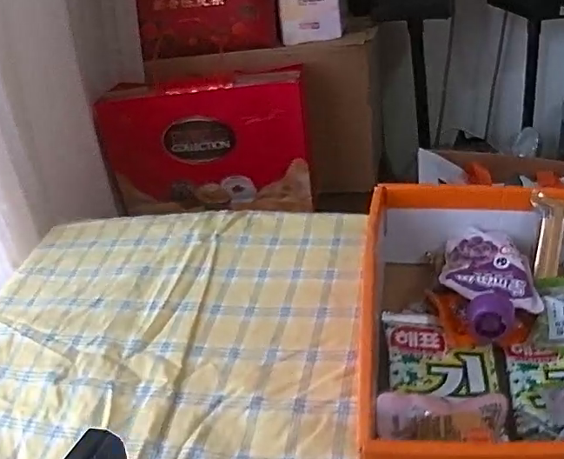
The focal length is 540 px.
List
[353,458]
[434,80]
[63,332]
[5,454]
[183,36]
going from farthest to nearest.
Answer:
[434,80] > [183,36] > [63,332] > [5,454] > [353,458]

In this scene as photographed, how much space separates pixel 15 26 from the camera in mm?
543

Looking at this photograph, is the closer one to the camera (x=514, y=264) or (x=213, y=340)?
(x=514, y=264)

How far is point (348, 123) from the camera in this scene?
83.7 cm

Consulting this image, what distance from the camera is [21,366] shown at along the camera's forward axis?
404mm

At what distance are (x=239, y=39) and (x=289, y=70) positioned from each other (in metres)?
0.11

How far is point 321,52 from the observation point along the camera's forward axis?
77.8 centimetres

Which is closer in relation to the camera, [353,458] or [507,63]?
[353,458]

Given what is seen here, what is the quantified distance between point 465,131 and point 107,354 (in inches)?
38.40

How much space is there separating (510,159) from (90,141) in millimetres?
654

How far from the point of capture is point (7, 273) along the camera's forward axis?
22.78 inches

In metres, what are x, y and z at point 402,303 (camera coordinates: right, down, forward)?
(0.092, 0.057, 0.400)

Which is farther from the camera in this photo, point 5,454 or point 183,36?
point 183,36

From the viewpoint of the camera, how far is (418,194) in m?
0.41

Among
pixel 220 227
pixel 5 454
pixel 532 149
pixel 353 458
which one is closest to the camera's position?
pixel 353 458

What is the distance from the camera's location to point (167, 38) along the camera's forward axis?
2.678ft

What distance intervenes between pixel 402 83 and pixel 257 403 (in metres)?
0.89

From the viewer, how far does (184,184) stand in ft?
2.76

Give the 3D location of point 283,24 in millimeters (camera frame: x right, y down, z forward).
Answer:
(-4, -326, 812)

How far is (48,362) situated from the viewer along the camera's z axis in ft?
1.31

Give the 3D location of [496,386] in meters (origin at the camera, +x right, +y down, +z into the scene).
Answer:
(0.133, 0.097, 0.304)

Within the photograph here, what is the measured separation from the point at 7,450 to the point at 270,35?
2.275ft

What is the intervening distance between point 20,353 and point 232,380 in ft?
0.66
